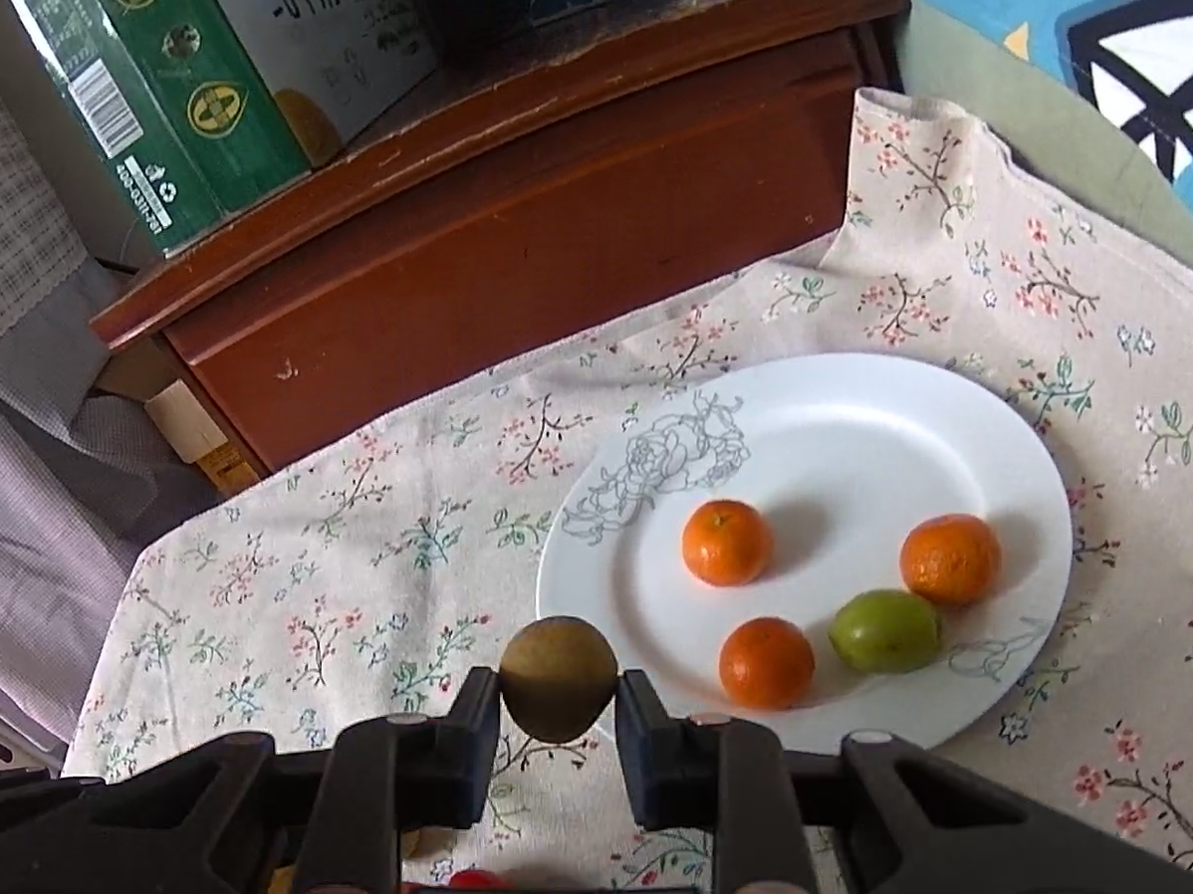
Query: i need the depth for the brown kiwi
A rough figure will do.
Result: approximately 6 in
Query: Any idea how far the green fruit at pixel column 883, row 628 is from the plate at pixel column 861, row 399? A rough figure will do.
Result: approximately 5 in
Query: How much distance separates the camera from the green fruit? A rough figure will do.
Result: approximately 8 in
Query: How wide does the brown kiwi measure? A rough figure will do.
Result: approximately 1 in
